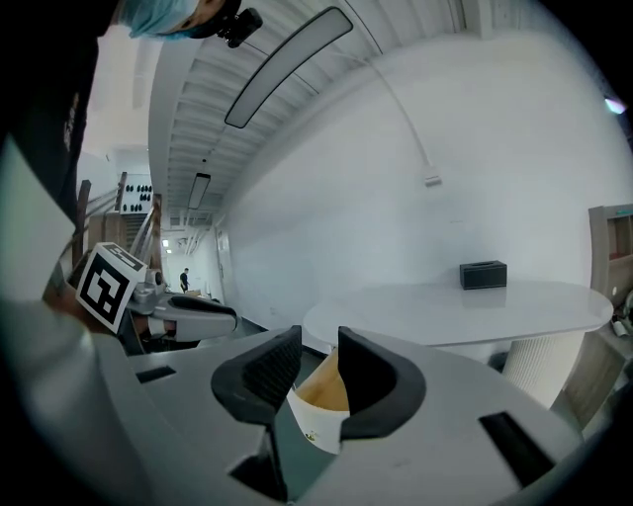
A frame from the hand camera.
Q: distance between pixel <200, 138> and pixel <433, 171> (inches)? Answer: Approx. 96 inches.
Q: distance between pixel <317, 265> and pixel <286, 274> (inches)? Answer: Approx. 17 inches.
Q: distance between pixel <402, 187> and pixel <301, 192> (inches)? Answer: Approx. 33 inches.
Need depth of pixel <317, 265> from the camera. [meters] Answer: Approx. 1.22 meters.
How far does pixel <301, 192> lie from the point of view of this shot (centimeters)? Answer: Approx. 129 centimeters.
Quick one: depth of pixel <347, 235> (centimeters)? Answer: Approx. 103 centimeters.
